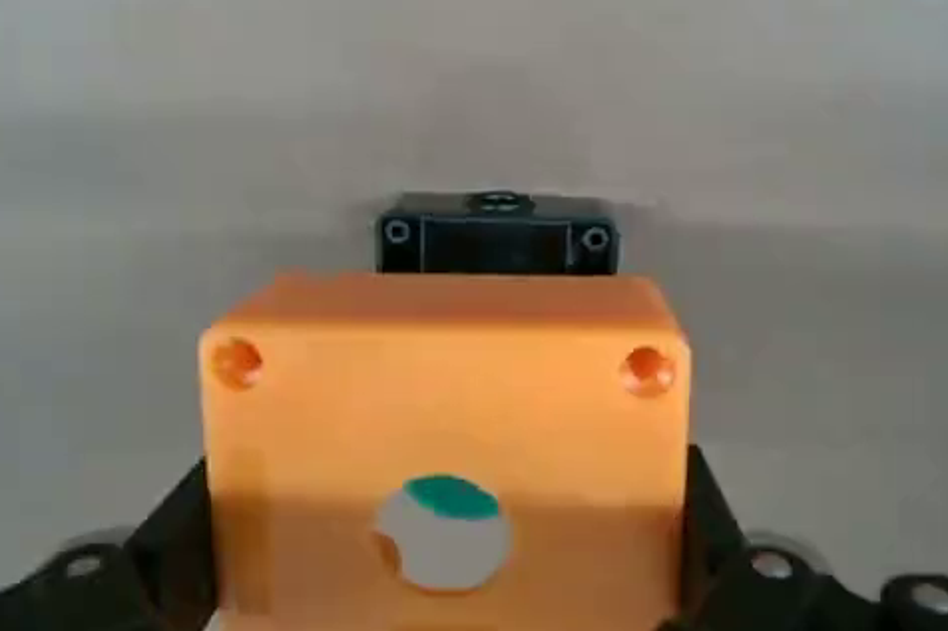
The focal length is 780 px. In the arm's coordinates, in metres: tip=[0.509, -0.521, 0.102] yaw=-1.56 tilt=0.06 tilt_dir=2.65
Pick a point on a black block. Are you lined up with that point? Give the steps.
Black block: pixel (496, 235)
Spot straight below the gripper: (460, 462)
Error right in the picture ≈ 0.004 m
Error up in the picture ≈ 0.031 m
Picture right, in the arm's axes = (cos(yaw), sin(yaw)) = (cos(-1.56), sin(-1.56)) = (0.011, -1.000)
Picture up, in the arm's axes = (-sin(yaw), cos(yaw)) = (1.000, 0.011)
Move = error right · picture right + error up · picture up = 0.004 · (0.011, -1.000) + 0.031 · (1.000, 0.011) = (0.031, -0.004) m
New position = tip + move = (0.509, -0.521) + (0.031, -0.004) = (0.540, -0.525) m
Length of the move = √(0.031² + (-0.004)²) = 0.031 m
Lined up (within 0.02 m)? 0.031 ≥ 0.02, so no
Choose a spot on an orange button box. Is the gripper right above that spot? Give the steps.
Orange button box: pixel (443, 472)
Spot straight below the gripper: (460, 462)
Error right in the picture ≈ 0.001 m
Error up in the picture ≈ 0.016 m
Picture right, in the arm's axes = (cos(yaw), sin(yaw)) = (cos(-1.56), sin(-1.56)) = (0.011, -1.000)
Picture up, in the arm's axes = (-sin(yaw), cos(yaw)) = (1.000, 0.011)
Move = error right · picture right + error up · picture up = 0.001 · (0.011, -1.000) + 0.016 · (1.000, 0.011) = (0.016, -0.001) m
New position = tip + move = (0.509, -0.521) + (0.016, -0.001) = (0.525, -0.522) m
Length of the move = √(0.016² + (-0.001)²) = 0.016 m
Lined up (within 0.02 m)? 0.016 < 0.02, so yes
